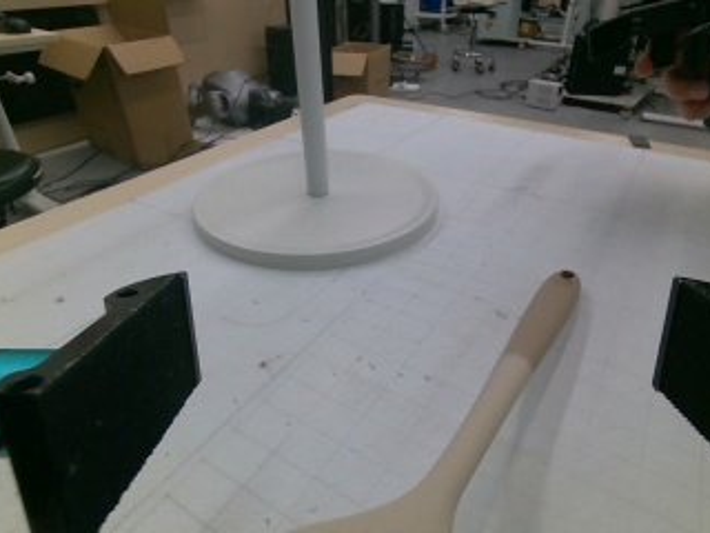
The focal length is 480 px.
Camera-to-surface at x=475, y=305 range? I need it in centimeters. Format: JSON
Answer: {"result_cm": 30.8}
Compute the depth of the surface at x=143, y=405 in camera coordinates. I need it in centimeters. Format: JSON
Answer: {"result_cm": 7.2}
From where this photo was taken, how far away is the surface at x=136, y=154? I need it in centimeters. Format: JSON
Answer: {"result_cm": 212.0}
Okay, how far behind the surface at x=56, y=300 does the surface at x=438, y=94 sit? I need it in centimeters. Format: JSON
Answer: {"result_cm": 283.1}
Which lies at the greater depth: the surface at x=116, y=52 or the surface at x=331, y=394? Format: JSON
Answer: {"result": "surface at x=116, y=52"}
